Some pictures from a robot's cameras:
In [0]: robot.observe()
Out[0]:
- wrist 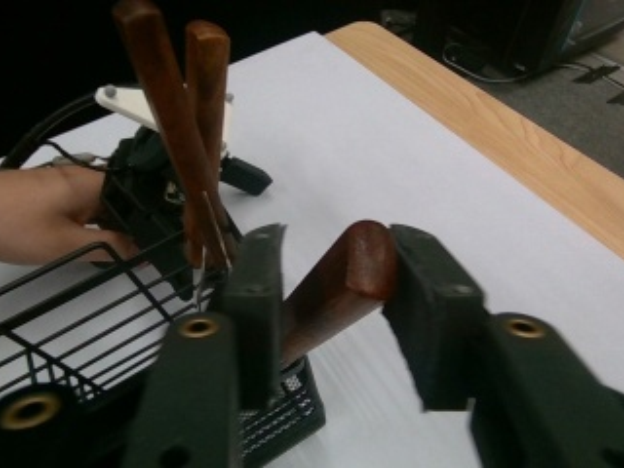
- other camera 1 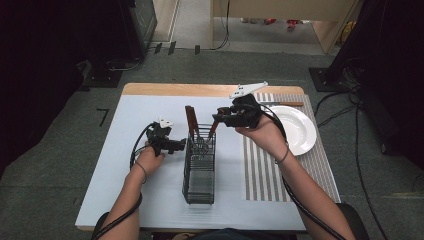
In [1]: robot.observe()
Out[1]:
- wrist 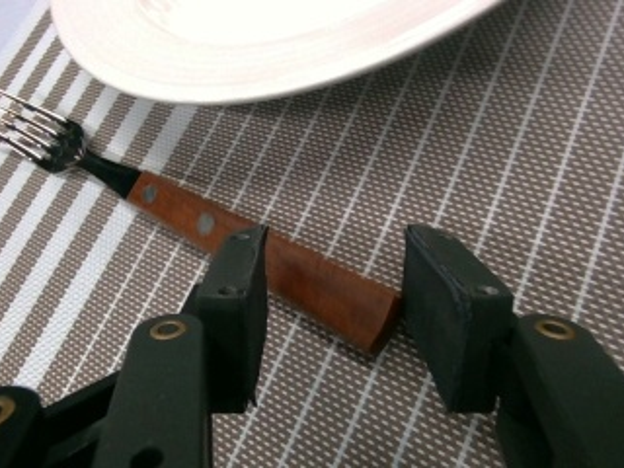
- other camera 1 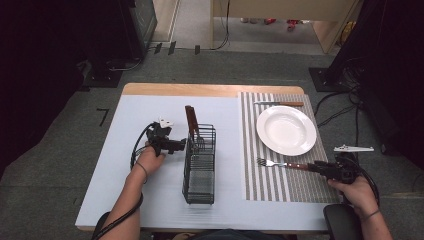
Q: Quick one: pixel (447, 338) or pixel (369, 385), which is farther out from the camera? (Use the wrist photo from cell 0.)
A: Pixel (369, 385)
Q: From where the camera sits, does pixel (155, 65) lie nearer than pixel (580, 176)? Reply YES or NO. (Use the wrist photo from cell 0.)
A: YES
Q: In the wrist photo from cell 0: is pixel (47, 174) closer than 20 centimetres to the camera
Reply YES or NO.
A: NO
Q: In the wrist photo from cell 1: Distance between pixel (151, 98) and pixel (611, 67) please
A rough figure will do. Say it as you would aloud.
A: Thirteen centimetres
